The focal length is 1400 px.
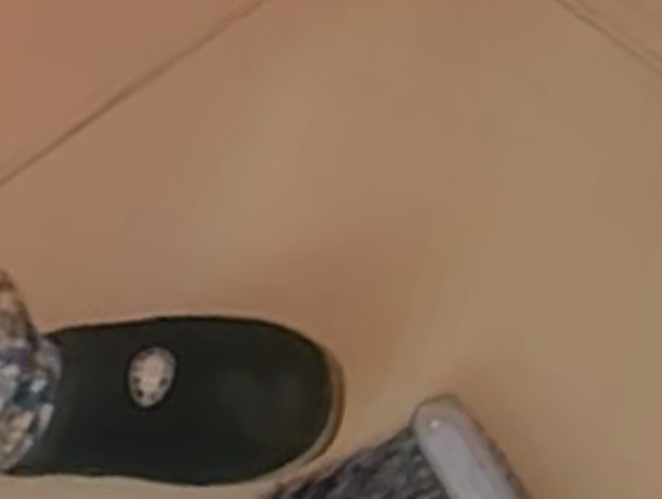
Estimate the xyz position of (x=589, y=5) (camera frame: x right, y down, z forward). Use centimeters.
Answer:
(20.1, -18.9, 107.8)

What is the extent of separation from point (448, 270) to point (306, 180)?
12.2 centimetres

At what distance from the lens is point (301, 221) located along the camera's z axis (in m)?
1.013

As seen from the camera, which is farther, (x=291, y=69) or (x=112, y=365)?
(x=291, y=69)

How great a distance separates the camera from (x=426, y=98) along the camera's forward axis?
1.025 metres

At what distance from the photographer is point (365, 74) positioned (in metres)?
1.031

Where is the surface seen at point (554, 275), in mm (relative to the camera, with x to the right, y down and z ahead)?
(159, 19, 998)

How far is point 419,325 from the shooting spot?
0.996m

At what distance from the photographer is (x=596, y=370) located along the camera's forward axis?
3.205 feet

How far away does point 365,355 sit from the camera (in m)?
0.991

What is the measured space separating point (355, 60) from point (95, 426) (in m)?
0.355

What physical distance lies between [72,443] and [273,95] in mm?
317

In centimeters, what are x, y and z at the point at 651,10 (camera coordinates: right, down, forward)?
(25.2, -18.8, 108.9)

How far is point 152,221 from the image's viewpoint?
100.7 cm

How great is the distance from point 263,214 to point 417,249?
4.47 inches

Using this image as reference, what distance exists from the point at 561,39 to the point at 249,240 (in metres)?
0.285

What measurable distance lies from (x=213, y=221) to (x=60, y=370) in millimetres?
231

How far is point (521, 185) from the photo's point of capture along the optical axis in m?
1.014

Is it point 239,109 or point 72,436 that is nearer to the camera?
point 72,436

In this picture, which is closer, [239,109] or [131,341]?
[131,341]

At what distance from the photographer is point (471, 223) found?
1.011 metres
